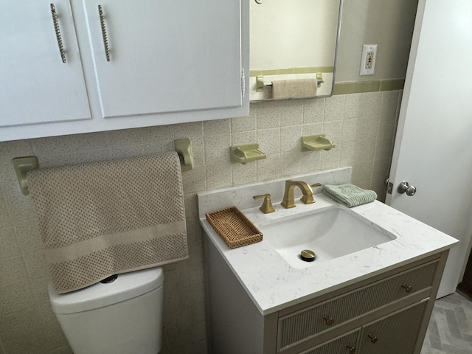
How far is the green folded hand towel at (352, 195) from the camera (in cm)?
132.2
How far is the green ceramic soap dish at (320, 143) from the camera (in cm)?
130.2
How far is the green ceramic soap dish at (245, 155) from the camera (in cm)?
117.8
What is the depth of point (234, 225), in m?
1.12
